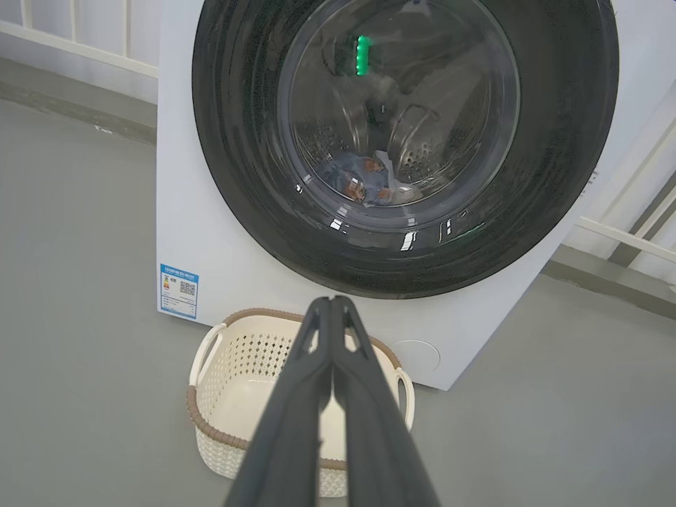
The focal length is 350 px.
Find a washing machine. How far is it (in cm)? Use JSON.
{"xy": [387, 129], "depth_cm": 48.6}
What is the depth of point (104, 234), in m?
0.769
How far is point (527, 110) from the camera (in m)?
0.385
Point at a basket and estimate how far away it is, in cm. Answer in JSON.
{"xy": [234, 374], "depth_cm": 55.9}
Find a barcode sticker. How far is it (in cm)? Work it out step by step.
Location: (177, 282)
Opposite edges: (160, 289), (197, 294)
Apparent size = √((197 − 160)² + (294 − 289)²) = 37 px
Real size ≈ 6.5 cm
Distance = focal length × real size ÷ apparent size = 350 × 6.5 ÷ 37 = 61.5 cm
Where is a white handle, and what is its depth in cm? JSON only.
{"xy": [218, 328], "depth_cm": 47.8}
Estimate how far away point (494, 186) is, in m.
0.434
